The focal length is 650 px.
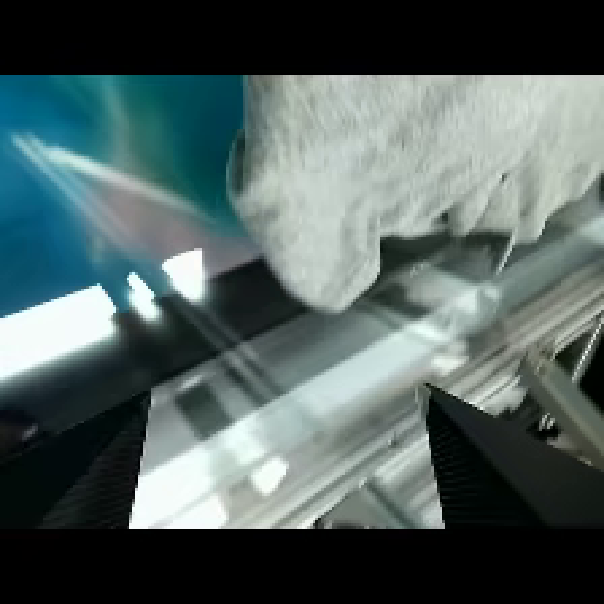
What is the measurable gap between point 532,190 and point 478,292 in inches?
3.00

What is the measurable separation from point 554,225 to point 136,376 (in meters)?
0.306

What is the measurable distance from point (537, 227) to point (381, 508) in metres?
0.193

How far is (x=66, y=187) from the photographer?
188 mm

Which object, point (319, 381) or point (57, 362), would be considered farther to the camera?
point (319, 381)

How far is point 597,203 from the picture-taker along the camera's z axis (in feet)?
1.514

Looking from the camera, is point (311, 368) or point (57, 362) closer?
point (57, 362)

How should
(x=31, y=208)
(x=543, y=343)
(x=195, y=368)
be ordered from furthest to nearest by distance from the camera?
(x=543, y=343), (x=195, y=368), (x=31, y=208)

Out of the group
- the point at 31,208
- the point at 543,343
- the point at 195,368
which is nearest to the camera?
the point at 31,208

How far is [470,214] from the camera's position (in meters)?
0.321

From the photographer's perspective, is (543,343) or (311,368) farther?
(543,343)

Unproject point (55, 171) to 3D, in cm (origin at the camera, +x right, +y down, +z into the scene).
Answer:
(-6.4, -4.0, 18.3)

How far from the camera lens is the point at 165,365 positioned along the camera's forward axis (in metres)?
0.261

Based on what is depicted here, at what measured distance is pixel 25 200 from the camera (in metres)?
0.182

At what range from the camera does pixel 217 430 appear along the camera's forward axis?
0.304 meters

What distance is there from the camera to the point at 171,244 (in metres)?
0.229

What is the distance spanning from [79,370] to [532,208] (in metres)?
0.267

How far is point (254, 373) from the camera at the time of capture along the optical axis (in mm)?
303

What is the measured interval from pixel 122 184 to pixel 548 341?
40.2 cm

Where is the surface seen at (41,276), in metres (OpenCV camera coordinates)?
(-0.074, -0.011, 0.200)

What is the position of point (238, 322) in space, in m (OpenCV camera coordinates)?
(-0.018, 0.004, 0.277)

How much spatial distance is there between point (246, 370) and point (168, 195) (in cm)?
10.8

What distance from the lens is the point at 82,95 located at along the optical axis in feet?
0.573
